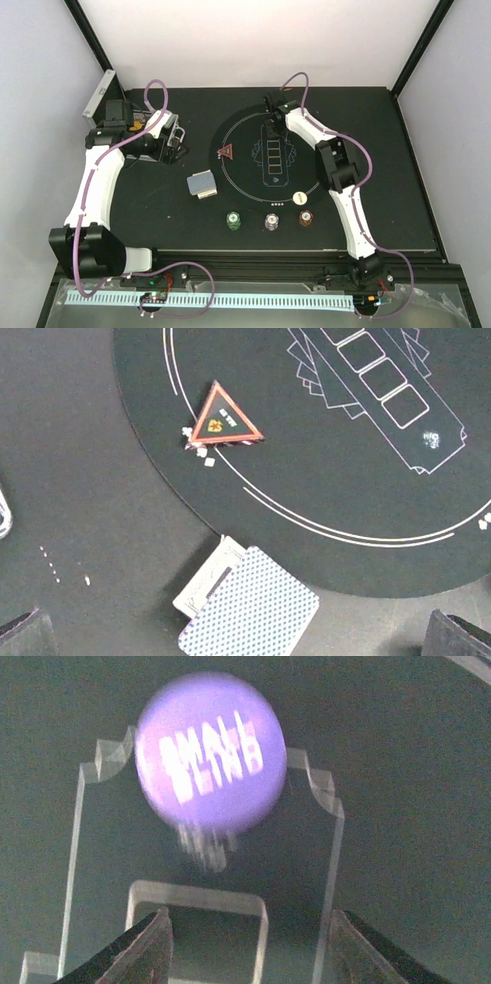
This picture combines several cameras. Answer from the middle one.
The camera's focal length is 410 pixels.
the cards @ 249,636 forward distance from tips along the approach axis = 0.136 m
